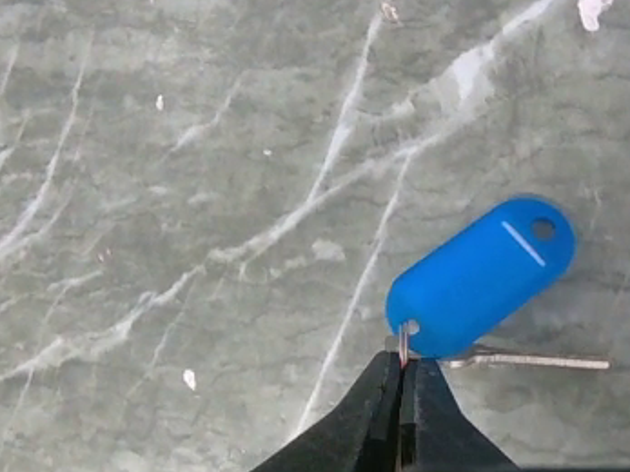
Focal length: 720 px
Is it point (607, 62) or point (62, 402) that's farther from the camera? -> point (62, 402)
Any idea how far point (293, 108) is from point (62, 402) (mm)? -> 109
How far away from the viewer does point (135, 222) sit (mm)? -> 207
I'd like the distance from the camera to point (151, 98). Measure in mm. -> 205
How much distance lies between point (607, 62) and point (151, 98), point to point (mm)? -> 119
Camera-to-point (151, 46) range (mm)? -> 205
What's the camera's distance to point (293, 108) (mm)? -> 189
